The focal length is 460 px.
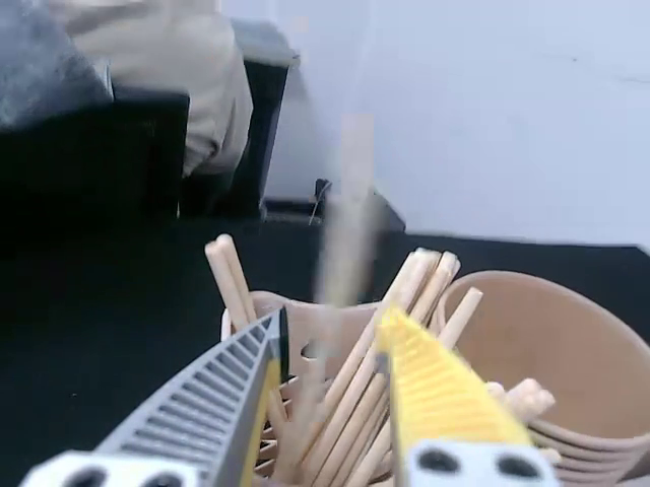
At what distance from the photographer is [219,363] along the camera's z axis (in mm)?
107

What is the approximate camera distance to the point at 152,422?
0.285 ft

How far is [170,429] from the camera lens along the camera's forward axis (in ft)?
0.281

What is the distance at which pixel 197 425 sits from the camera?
0.287 ft

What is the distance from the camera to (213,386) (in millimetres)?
99

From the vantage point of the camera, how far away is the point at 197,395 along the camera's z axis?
0.314ft
